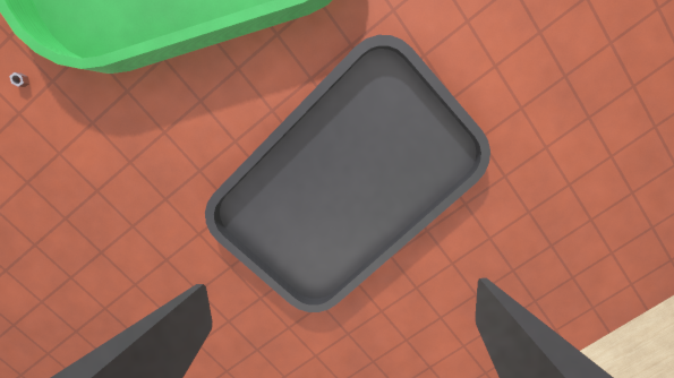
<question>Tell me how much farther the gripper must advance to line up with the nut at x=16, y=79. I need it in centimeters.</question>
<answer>16.1 cm.</answer>
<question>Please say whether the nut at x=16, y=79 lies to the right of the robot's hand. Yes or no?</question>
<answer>No.</answer>
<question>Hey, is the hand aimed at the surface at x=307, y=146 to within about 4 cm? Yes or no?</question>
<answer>No.</answer>
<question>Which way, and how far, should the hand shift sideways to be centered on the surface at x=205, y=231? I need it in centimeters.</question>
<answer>Left: 14.2 cm.</answer>
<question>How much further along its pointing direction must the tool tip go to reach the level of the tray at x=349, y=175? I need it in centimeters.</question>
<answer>16.4 cm.</answer>
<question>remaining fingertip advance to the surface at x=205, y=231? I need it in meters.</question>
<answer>0.163 m.</answer>
